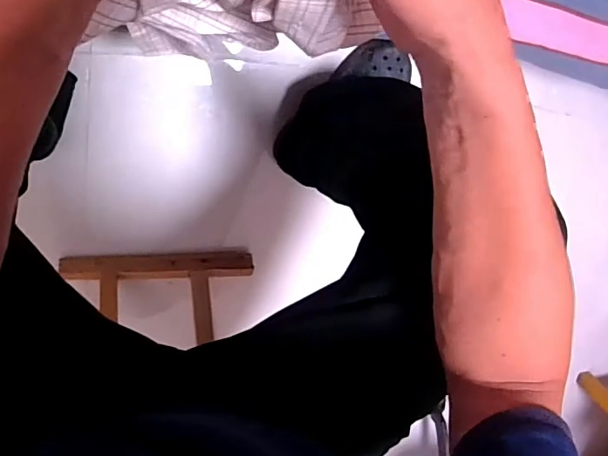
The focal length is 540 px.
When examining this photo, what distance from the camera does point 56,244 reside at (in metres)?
0.78

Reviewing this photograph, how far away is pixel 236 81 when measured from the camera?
772 mm

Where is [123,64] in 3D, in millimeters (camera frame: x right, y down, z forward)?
(-251, -237, 712)

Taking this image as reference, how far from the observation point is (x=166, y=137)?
0.78m

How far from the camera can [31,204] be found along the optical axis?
74.8cm

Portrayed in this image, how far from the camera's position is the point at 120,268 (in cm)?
79.1

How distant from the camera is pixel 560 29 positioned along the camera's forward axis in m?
0.50

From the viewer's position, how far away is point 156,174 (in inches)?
31.23

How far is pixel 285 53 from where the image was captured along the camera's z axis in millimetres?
765

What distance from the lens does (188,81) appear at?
0.75 metres
